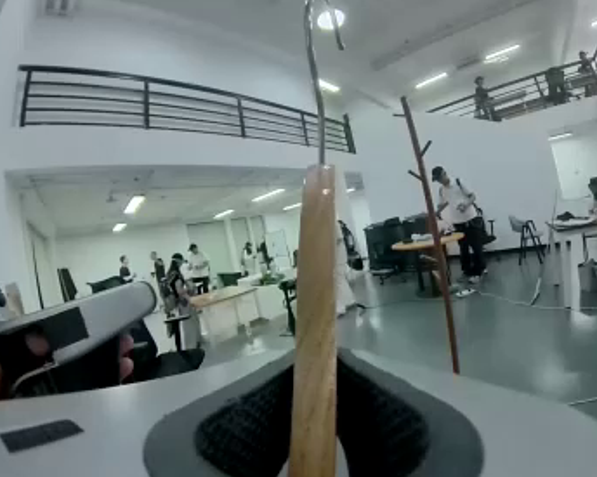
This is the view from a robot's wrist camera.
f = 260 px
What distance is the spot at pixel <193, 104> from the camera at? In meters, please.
3.759 meters

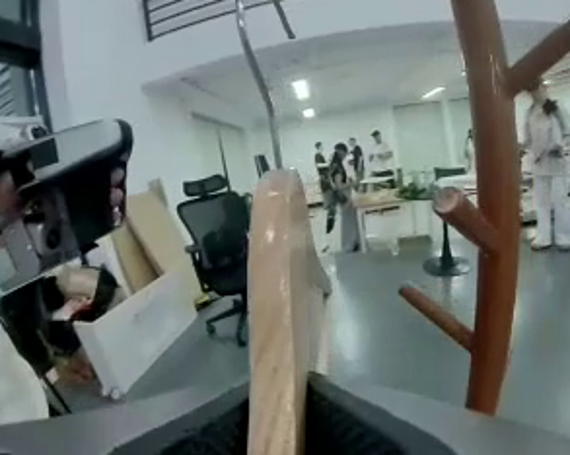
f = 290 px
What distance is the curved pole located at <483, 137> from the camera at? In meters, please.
0.183 meters

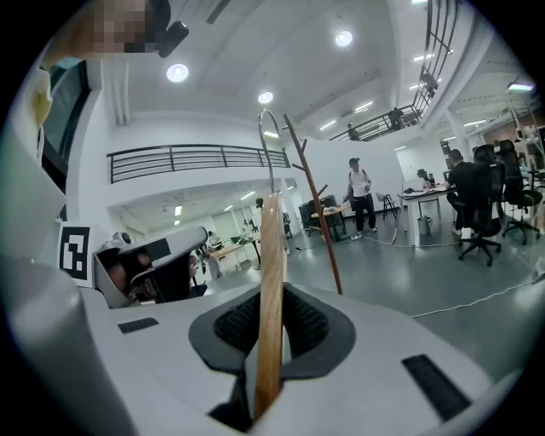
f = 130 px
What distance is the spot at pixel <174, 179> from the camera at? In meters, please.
2.616 meters

